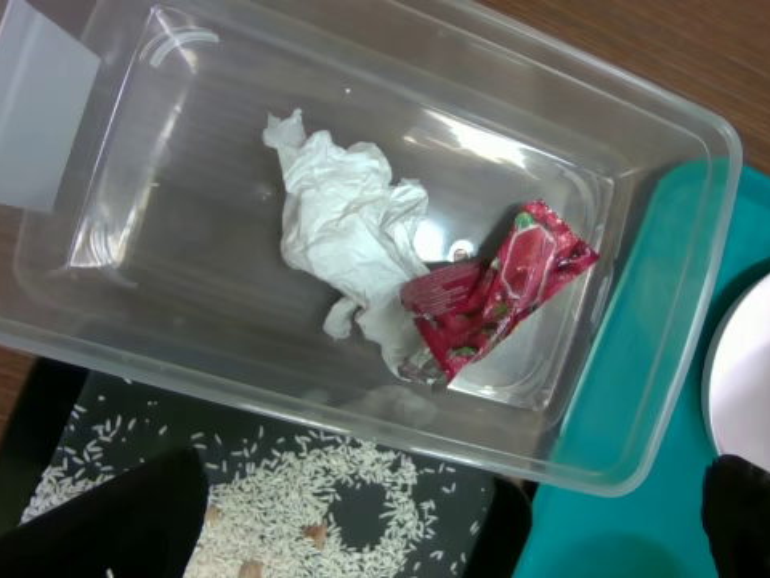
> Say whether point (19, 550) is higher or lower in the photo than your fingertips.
Point (19, 550) is lower in the photo.
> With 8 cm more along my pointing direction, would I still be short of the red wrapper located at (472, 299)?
yes
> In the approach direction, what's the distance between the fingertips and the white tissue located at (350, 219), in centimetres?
Roughly 18.0 cm ahead of the tips.
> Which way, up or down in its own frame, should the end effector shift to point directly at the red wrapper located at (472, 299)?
It's down in the gripper's frame.
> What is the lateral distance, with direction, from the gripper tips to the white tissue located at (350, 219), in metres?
That's 0.053 m left.
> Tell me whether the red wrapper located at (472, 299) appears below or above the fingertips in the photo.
The red wrapper located at (472, 299) appears above the fingertips in the photo.
